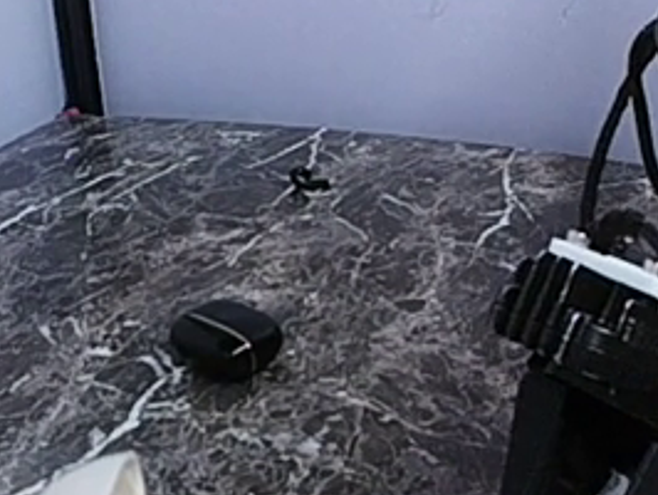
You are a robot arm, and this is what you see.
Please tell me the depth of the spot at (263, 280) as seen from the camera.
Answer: approximately 49.7 centimetres
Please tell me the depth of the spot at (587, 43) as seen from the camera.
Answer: approximately 71.7 centimetres
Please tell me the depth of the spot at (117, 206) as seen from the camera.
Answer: approximately 61.5 centimetres
